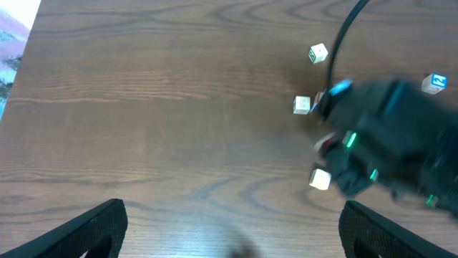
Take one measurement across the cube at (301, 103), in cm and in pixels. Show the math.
Real size: about 3.8 cm
Edges: (301, 96), (301, 114)
Apparent size = 114 - 96 = 18 px
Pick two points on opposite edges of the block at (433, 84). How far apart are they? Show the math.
Real size: about 4.4 cm
Edges: (431, 94), (436, 74)
Apparent size = sqrt((436 - 431)^2 + (94 - 74)^2) = 21 px
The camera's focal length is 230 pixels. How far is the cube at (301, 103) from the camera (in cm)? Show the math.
Depth = focal length * real size / apparent size = 230 * 3.8 / 18 = 48.6 cm
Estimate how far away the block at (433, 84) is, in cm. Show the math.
Depth = focal length * real size / apparent size = 230 * 4.4 / 21 = 48.2 cm
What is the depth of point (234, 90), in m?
0.547
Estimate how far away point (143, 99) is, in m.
0.554
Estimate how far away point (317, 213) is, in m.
0.454
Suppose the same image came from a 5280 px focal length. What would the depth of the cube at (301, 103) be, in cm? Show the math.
Depth = focal length * real size / apparent size = 5280 * 3.8 / 18 = 1114.7 cm
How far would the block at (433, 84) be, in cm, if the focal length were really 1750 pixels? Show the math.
Depth = focal length * real size / apparent size = 1750 * 4.4 / 21 = 366.7 cm
